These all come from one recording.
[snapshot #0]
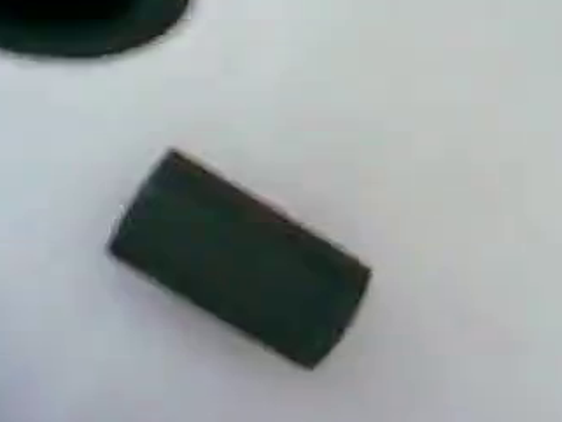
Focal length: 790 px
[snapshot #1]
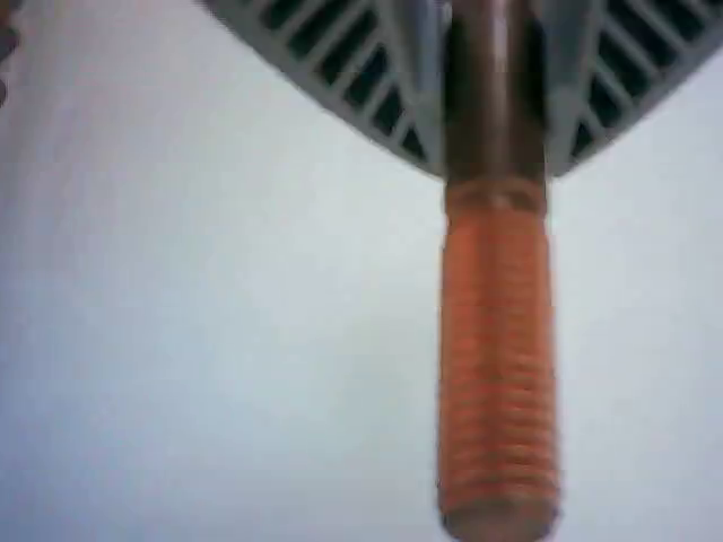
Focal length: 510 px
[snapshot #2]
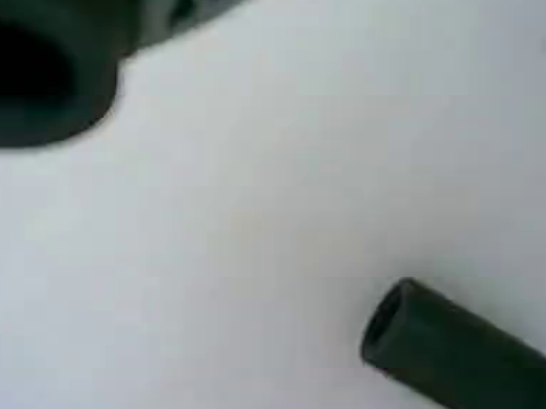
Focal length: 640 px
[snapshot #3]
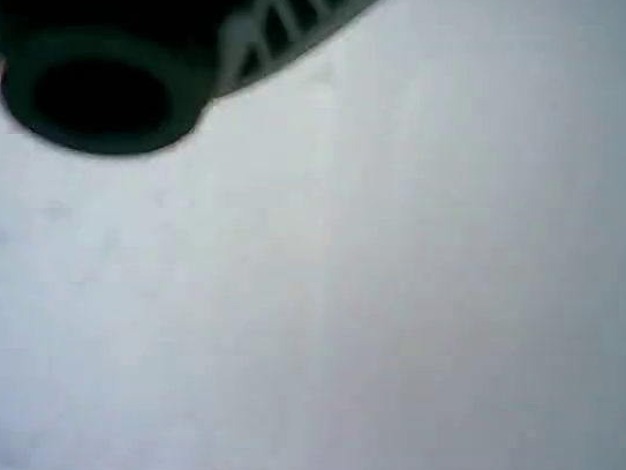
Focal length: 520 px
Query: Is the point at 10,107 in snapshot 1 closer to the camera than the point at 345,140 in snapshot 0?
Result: Yes
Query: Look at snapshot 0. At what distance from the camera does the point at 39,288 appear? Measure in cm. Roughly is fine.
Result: 29
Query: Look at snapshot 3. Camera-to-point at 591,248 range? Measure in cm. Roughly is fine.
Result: 26
